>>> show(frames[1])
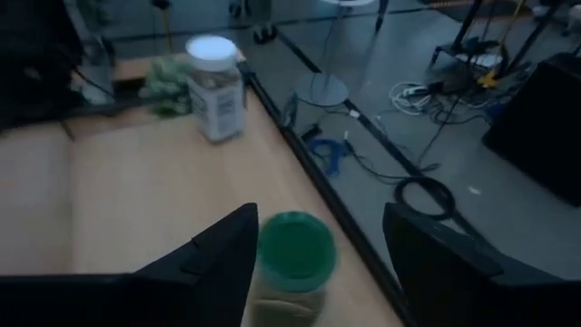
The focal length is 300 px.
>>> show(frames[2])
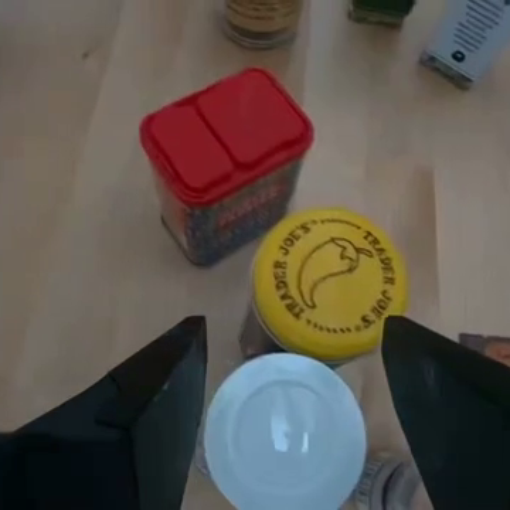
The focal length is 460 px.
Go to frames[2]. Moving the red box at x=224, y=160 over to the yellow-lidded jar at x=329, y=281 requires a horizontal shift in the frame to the right.
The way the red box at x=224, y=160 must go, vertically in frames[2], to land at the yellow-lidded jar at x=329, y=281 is down.
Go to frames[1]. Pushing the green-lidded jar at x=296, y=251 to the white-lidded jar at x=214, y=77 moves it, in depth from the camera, farther
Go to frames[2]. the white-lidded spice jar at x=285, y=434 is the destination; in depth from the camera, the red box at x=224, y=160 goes closer
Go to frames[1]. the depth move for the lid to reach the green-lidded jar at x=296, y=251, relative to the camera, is closer
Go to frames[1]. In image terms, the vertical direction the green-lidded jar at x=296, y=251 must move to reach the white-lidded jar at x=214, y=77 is up.
